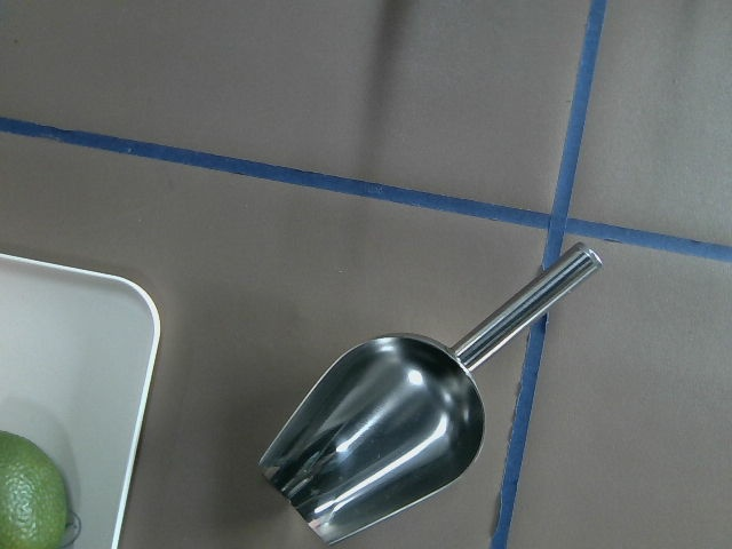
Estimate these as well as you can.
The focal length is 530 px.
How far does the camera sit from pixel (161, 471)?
0.350 m
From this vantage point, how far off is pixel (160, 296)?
0.353 m
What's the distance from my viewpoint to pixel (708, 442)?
0.340 m
